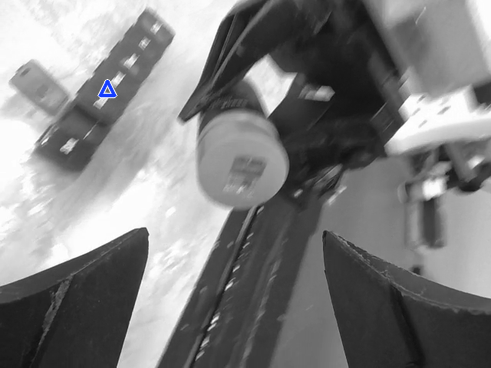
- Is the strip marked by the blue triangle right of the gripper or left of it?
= left
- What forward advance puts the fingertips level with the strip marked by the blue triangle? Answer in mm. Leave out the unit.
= 177
